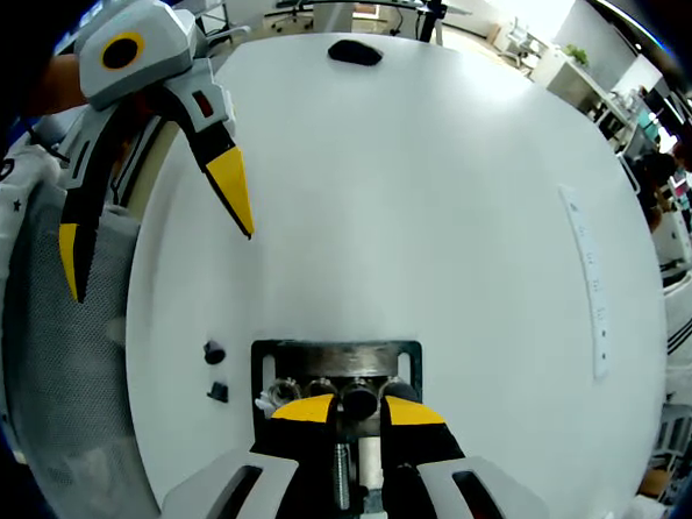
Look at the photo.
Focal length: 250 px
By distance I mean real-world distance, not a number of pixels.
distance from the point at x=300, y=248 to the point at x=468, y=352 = 0.176 m.
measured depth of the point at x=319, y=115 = 0.275 m.
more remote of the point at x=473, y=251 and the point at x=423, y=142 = The point at x=423, y=142.
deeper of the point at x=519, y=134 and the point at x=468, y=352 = The point at x=519, y=134.
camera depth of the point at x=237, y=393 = 0.170 m.
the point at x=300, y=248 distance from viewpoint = 0.215 m.
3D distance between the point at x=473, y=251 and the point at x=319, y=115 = 0.242 m.
